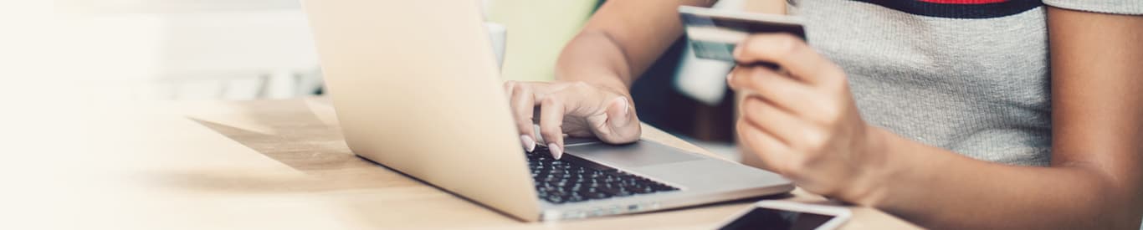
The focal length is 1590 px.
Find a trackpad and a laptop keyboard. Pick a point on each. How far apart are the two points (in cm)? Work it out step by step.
Trackpad: at (633, 154), depth ≈ 136.6 cm
Laptop keyboard: at (583, 179), depth ≈ 122.0 cm
Difference across the image ≈ 4.6 cm
Depth difference = 136.6 - 122.0 = 14.6 cm
Straight-line distance = √(difference across the image² + depth difference²) = √(4.6² + 14.6²) = 15.3 cm
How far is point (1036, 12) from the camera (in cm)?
146.3
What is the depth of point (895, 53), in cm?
157.3
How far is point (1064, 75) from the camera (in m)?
1.414
